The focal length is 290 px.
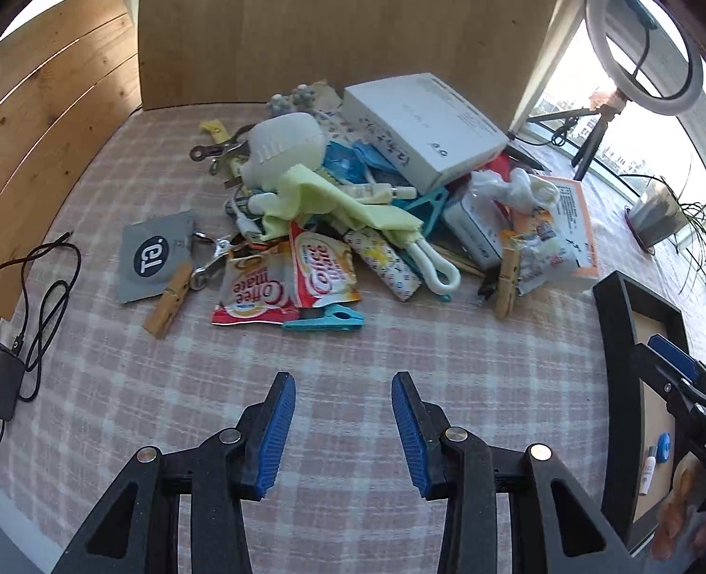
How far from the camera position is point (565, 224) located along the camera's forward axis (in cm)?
19.2

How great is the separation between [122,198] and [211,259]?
0.465ft

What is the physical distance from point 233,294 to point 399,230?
4.66 inches

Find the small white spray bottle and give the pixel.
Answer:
(648,474)

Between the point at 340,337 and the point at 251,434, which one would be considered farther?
the point at 340,337

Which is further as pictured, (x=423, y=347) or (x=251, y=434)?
(x=423, y=347)

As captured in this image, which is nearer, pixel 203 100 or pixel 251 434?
pixel 251 434

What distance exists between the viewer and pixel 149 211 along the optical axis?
20.3cm

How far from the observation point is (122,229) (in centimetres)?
19.1

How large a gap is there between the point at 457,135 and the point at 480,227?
72 mm

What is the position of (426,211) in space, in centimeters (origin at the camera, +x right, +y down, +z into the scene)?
(5.5, -5.7, 20.9)

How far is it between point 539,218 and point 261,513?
288 millimetres

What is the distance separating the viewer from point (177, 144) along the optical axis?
0.244 m

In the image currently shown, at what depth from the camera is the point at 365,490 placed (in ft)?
0.471

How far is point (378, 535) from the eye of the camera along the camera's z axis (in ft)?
0.427

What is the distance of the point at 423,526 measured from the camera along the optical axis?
0.135 metres

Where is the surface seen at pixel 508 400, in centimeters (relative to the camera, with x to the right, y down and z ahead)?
(11.7, 8.3, 18.3)

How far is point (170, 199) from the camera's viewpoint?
0.697 feet
